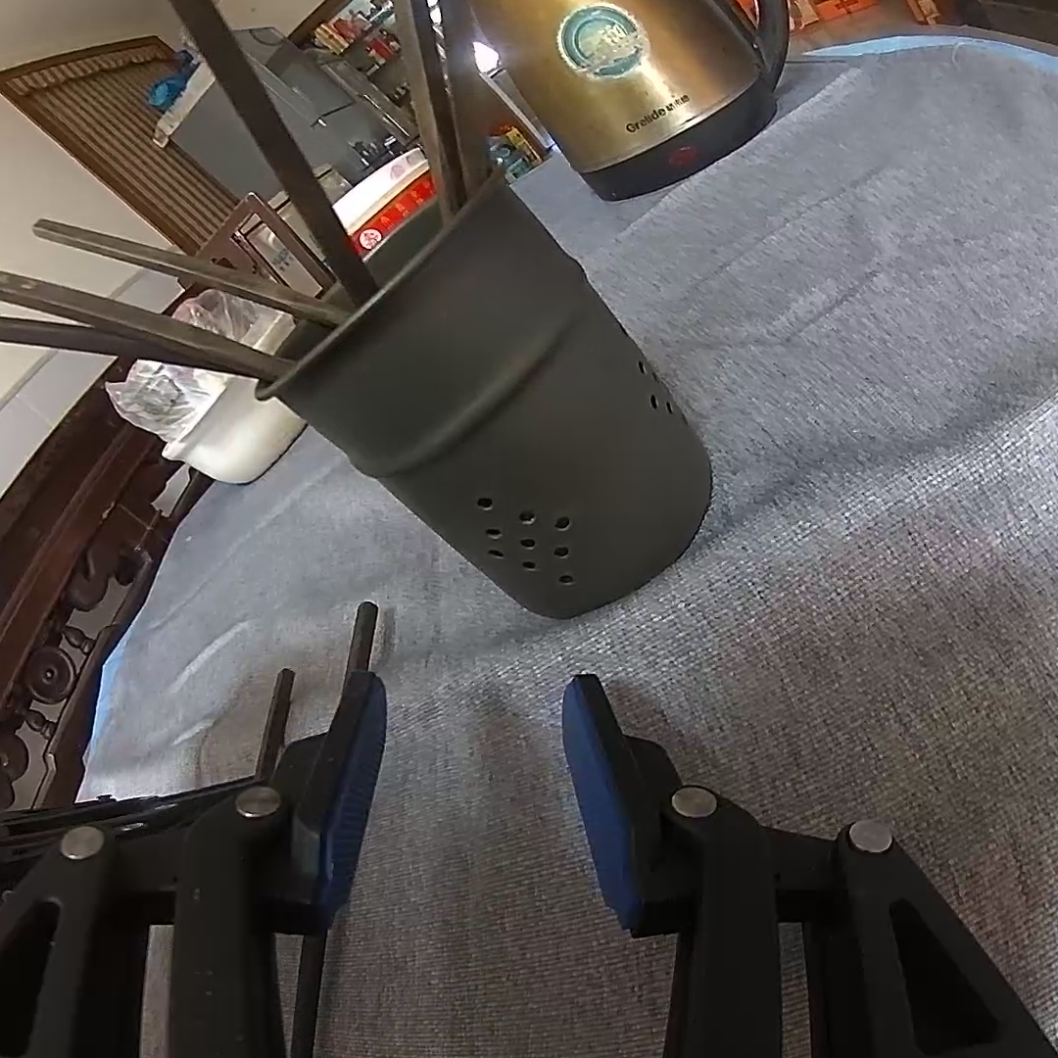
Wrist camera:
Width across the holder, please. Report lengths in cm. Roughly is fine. 6
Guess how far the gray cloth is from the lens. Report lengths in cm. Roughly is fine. 12
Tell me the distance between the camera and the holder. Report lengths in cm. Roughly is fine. 11
